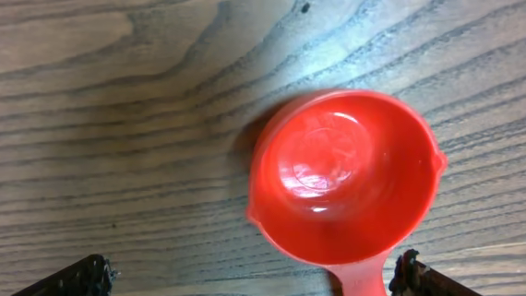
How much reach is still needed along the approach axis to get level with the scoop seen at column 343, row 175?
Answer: Depth-wise, along the approach, the scoop seen at column 343, row 175 lies in front of the fingers by 41 mm.
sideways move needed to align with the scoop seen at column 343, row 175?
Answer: The left/right gap between the gripper fingers and the scoop seen at column 343, row 175 measures 37 mm right.
